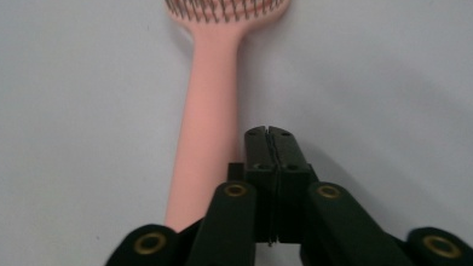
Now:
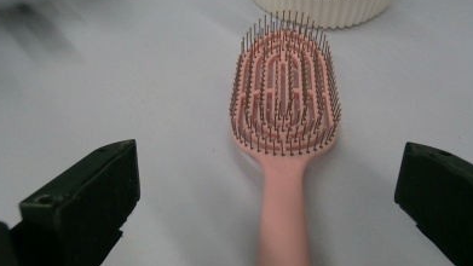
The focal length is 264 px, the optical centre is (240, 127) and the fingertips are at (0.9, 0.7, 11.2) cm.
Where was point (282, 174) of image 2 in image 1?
[213, 42]
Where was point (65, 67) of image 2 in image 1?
out of view
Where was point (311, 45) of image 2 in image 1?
out of view
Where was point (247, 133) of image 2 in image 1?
[181, 2]
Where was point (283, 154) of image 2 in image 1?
[218, 20]
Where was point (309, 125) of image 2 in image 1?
out of view
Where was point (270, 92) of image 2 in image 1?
out of view
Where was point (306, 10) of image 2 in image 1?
out of view
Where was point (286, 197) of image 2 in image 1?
[215, 65]
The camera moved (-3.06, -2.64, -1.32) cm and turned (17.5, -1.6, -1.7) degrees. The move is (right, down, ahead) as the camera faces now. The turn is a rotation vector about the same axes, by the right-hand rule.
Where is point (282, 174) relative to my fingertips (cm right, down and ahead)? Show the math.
Same point in image 1: (213, 42)
Lens distortion: small
With the camera's turn undone = (213, 42) rotated by (-17.5, 1.6, 1.7) degrees = (223, 125)
Disparity in x = 223 - 282 = -59 px
Pixels from centre = 223 - 240 = -17 px
Depth = (focal length * move right - pixels from centre * move ahead) / disparity = (264 * (-3.06) - (-17) * (-1.32)) / (-59) = (-807.84 - 22.44) / (-59) = -830.28 / (-59) = 14.1 cm
Right of the camera = (x - centre x) * depth / focal length = (282 - 240) * 14.1 / 264 = 2.2 cm
Down from the camera = (y - centre y) * depth / focal length = (174 - 127) * 14.1 / 264 = 2.5 cm
Offset = (right, down, depth) - fingertips = (2.2, 2.5, 14.1) - (0.9, 0.7, 11.2) = (1.3, 1.8, 2.9) cm
If I closed now, would that point be between the fingertips? no
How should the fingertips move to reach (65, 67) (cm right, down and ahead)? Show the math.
Same point in image 1: out of view, so can't triangulate
Depth by eye ~ 25.2 cm
Right of the camera ~ -16.8 cm
Down from the camera ~ -5.9 cm
Offset = (right, down, depth) - fingertips = (-16.8, -5.9, 25.2) - (0.9, 0.7, 11.2) = (-17.7, -6.6, 14.0) cm
If I closed now, would that point be between the fingertips? no
